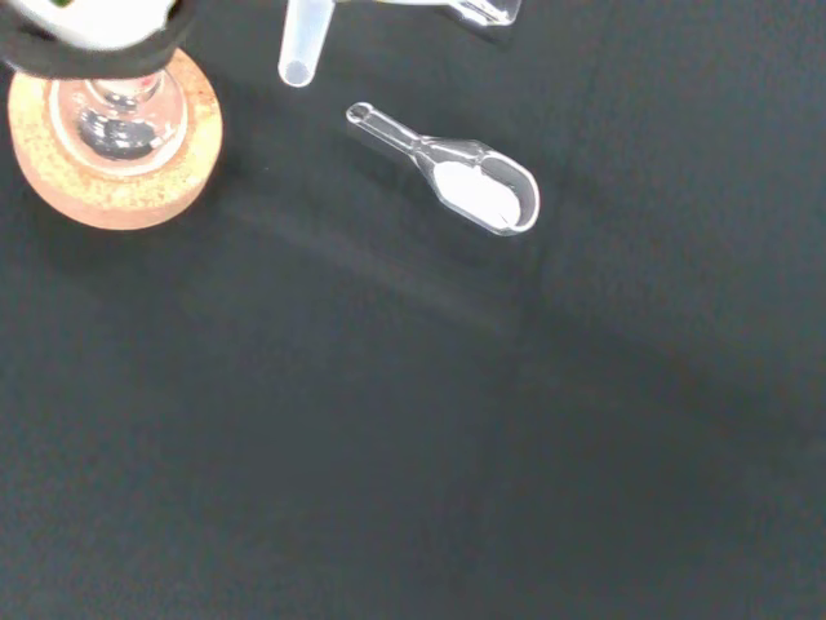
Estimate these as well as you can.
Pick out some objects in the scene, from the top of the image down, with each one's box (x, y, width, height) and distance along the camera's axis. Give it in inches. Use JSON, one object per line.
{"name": "round cork ring", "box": [9, 50, 214, 180], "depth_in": 12.0}
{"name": "round-bottom glass flask", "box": [49, 70, 139, 107], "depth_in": 11.9}
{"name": "clear glass scoop", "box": [346, 102, 195, 134], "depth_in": 15.5}
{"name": "white powder", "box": [434, 161, 87, 68], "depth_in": 15.5}

